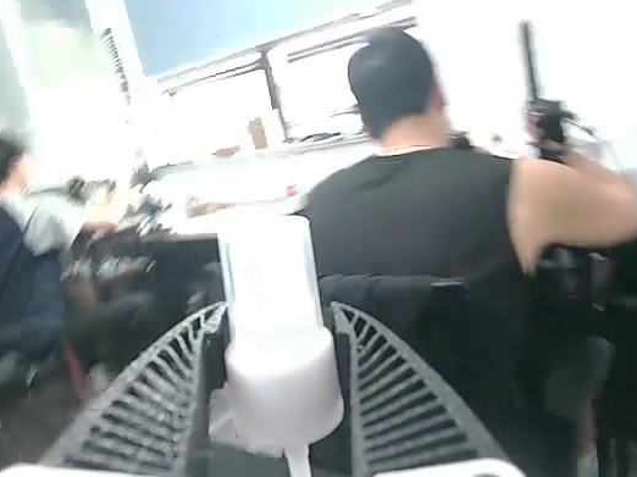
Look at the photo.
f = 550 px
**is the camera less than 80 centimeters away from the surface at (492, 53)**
No

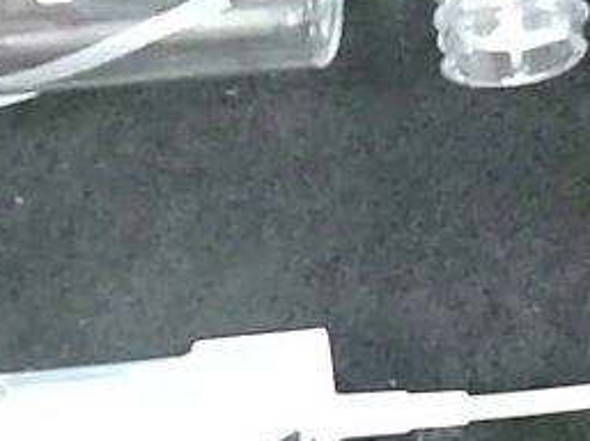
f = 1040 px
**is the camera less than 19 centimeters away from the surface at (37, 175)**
Yes

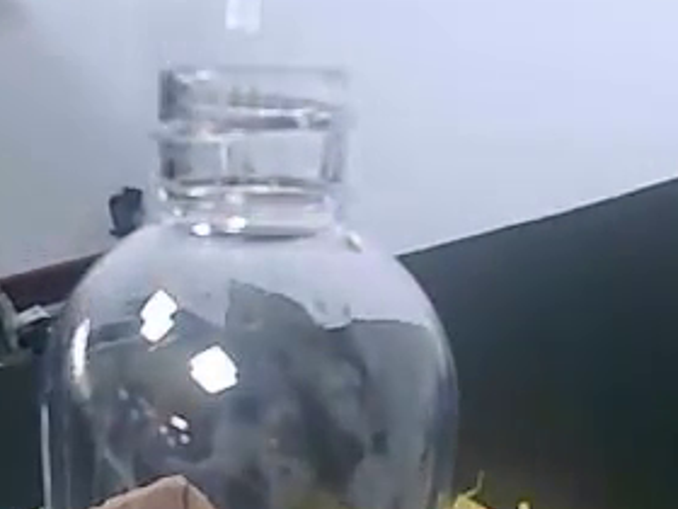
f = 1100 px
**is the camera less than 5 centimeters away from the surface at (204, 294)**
No

